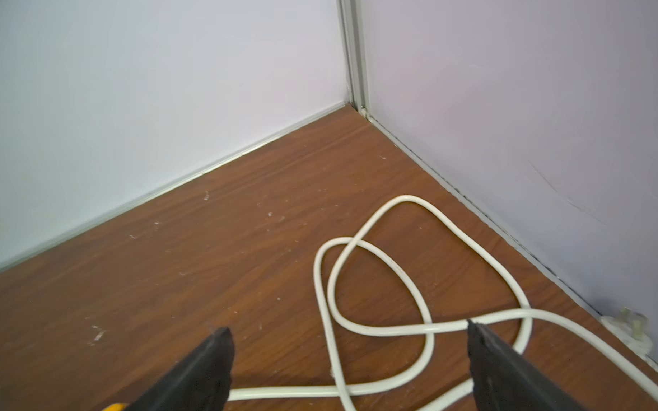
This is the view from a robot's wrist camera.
Question: Is the point at (606, 276) or the point at (68, 104) the nearer one?
Answer: the point at (606, 276)

Question: Tell me how far into the scene the point at (248, 2) sits, measured from the camera.
Answer: 13.4 inches

Question: From this vantage point, how far off is the point at (290, 328)?
Answer: 10.2 inches

Question: is the point at (439, 388) more distant from the lens than the point at (260, 31)
Answer: no

Question: the depth at the point at (598, 160)?
Answer: 7.1 inches

Question: Using depth, how far is the point at (598, 160) from the point at (248, 2)?
Answer: 16.9 inches

